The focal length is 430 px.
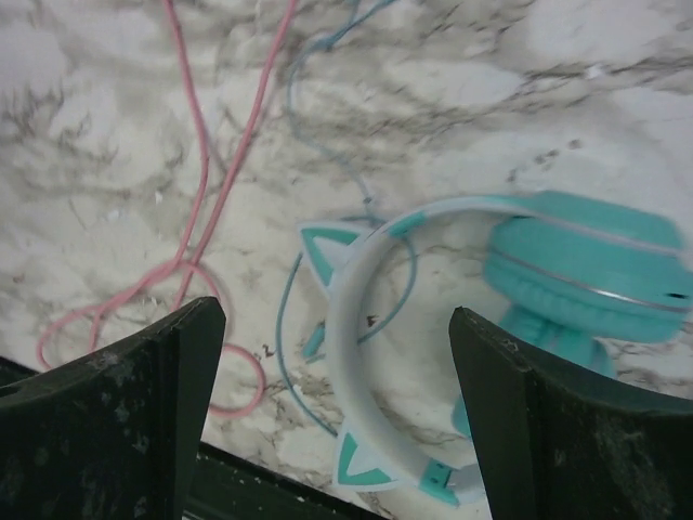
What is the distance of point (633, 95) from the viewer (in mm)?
219

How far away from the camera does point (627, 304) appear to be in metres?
0.168

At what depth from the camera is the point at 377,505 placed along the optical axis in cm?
30.3

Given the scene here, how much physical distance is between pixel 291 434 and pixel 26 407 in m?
0.265

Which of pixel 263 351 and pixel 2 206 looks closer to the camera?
pixel 263 351

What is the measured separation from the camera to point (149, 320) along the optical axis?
31.9cm

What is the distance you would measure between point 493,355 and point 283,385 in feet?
0.739

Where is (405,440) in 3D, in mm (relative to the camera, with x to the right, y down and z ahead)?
(36, 114, 272)

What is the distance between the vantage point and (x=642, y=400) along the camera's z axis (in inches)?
2.61

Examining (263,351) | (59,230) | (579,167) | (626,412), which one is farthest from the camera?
(59,230)

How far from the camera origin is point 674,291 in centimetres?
16.5

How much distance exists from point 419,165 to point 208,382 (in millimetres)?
175

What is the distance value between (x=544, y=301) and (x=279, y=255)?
0.548ft

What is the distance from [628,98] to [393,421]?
23.6 centimetres

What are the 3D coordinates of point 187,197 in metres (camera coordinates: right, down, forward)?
(-0.112, -0.045, 0.292)

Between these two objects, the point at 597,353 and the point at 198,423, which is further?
the point at 597,353

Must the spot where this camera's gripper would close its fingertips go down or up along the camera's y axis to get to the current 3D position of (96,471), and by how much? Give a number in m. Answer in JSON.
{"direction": "down", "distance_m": 0.019}

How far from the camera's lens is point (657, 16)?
8.29 inches

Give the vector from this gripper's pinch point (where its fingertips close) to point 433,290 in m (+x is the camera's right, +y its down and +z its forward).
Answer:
(0.058, -0.002, 0.115)

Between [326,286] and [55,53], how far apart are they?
25.5cm

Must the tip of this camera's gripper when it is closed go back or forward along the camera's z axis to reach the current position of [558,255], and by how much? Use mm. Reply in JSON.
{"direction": "forward", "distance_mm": 30}

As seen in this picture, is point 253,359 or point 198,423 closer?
point 198,423

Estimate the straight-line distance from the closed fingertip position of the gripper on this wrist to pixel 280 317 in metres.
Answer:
0.150

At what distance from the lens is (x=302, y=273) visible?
11.13 inches

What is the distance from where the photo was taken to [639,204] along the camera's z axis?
0.748 ft

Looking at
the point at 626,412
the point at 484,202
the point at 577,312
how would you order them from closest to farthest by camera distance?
the point at 626,412, the point at 577,312, the point at 484,202

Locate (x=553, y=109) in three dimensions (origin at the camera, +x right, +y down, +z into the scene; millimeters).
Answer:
(111, -83, 229)
